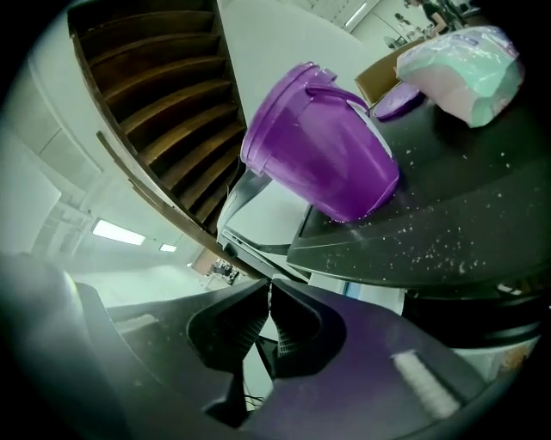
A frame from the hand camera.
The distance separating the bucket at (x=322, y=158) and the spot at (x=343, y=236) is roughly 4.1in.
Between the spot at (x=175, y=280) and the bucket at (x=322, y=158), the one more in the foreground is the bucket at (x=322, y=158).
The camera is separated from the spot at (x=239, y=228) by 21.8in.
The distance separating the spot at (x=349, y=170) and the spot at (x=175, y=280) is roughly 155.2in.
